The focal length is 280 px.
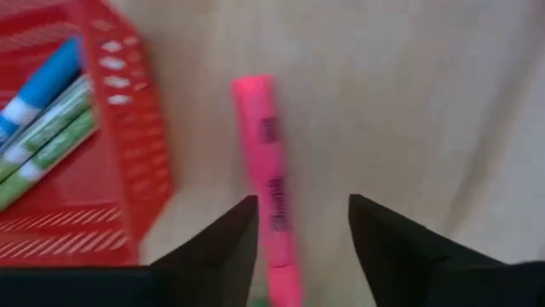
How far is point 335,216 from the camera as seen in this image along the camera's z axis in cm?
14.6

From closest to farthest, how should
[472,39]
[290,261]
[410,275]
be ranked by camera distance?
[410,275] < [472,39] < [290,261]

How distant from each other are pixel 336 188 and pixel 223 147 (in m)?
0.063

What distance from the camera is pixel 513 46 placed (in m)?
0.121

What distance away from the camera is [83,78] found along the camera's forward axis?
0.447 feet

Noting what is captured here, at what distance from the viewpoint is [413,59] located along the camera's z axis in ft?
0.417

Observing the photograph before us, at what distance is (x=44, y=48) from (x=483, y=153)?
0.756 feet

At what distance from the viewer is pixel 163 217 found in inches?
6.25

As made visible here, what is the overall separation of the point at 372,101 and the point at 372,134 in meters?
0.016

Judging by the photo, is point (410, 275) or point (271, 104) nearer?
point (410, 275)

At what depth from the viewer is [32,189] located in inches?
6.48

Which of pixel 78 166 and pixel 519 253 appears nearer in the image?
pixel 519 253

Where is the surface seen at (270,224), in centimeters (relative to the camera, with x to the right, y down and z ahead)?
(-0.2, 3.5, 14.3)

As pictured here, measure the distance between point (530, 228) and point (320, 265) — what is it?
4.11 inches

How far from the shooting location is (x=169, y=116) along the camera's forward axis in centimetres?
14.6

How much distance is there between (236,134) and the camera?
145mm

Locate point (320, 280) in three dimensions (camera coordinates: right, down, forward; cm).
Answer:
(2.6, 6.9, 15.3)
